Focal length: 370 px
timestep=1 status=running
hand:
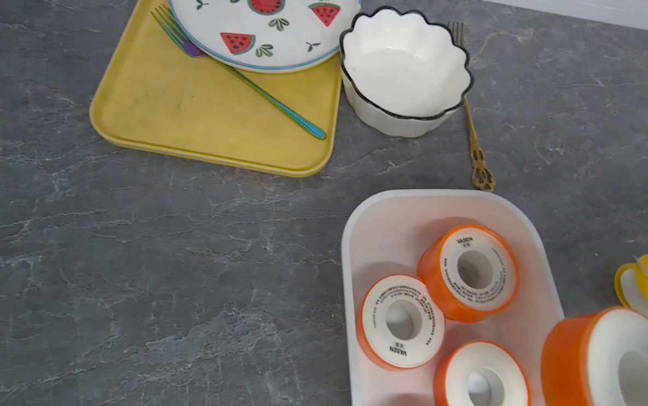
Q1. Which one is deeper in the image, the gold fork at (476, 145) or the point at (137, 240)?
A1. The gold fork at (476, 145).

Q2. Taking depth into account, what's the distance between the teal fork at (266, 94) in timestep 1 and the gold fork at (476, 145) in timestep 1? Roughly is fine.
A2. ~23 centimetres.

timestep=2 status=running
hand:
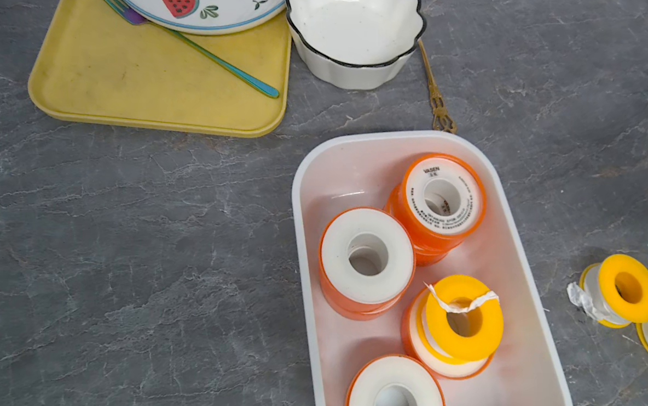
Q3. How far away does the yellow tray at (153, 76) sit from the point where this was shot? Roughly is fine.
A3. ~38 centimetres.

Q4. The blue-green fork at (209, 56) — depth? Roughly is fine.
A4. ~39 centimetres.

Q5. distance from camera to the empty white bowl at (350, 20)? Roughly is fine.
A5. ~42 centimetres.

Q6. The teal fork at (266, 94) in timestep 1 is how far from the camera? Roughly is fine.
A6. ~40 centimetres.

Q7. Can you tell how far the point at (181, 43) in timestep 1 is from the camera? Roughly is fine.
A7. ~42 centimetres.

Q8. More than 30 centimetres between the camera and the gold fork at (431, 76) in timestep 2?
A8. Yes.

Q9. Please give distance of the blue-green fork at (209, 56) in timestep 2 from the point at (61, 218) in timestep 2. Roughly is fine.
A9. ~19 centimetres.

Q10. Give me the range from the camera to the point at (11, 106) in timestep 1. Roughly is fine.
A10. ~37 centimetres.

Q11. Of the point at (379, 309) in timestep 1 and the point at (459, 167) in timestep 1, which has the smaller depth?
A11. The point at (379, 309) in timestep 1.

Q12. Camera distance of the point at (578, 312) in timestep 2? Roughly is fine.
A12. ~31 centimetres.

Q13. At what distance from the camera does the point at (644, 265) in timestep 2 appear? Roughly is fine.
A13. ~33 centimetres.

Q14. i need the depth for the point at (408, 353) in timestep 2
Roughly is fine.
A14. ~28 centimetres.

